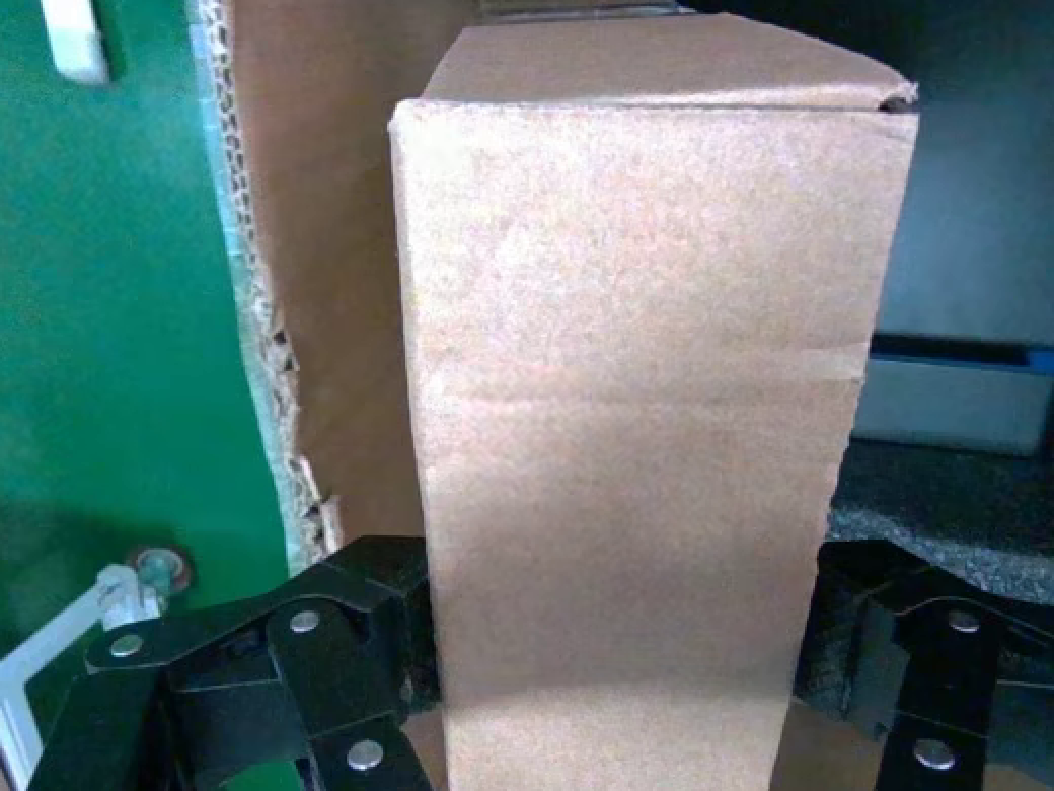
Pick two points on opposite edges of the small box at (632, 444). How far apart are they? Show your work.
Real span ≈ 5.8 cm
Edges: (415, 461), (850, 429)
Span in the image = √((850 - 415)² + (461 - 429)²) = 436 px
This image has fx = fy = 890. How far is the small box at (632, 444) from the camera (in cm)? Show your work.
Distance from the camera = focal length · real span / span in the image = 890 · 5.8 / 436 = 11.8 cm
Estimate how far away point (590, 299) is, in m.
0.11
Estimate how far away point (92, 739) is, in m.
0.10
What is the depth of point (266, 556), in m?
1.14
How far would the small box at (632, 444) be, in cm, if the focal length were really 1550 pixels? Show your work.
Distance from the camera = focal length · real span / span in the image = 1550 · 5.8 / 436 = 20.6 cm
